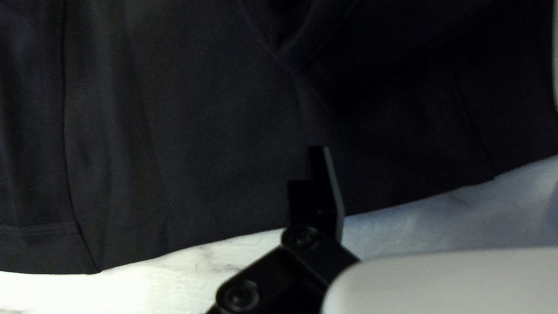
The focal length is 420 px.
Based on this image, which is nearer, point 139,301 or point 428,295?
point 428,295

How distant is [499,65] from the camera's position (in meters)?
0.16

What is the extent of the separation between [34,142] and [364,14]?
16.1cm

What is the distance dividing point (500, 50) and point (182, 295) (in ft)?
0.66

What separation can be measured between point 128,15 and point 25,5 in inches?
1.54

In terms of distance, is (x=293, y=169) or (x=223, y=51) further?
(x=293, y=169)

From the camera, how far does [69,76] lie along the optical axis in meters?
0.18

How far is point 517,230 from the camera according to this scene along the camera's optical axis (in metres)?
0.20

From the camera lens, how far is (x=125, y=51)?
0.17 meters

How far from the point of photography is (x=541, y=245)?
7.77 inches

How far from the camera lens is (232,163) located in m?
0.19

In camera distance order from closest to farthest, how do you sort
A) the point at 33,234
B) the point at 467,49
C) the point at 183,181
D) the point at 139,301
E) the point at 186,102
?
the point at 467,49 → the point at 186,102 → the point at 183,181 → the point at 33,234 → the point at 139,301

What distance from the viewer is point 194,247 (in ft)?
0.74

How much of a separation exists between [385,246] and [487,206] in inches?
1.96

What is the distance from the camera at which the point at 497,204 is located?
0.19 meters

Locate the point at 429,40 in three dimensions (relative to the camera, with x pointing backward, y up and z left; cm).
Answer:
(-13.8, 3.8, -4.9)

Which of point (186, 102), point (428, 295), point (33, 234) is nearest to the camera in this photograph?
point (428, 295)

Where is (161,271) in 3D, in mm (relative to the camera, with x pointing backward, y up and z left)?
(-236, -64, 66)

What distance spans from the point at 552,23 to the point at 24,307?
31.5cm

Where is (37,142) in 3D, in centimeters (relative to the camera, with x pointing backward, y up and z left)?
(-19.7, 0.7, 11.4)

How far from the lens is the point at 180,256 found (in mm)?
229

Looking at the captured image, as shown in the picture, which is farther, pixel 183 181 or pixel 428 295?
pixel 183 181
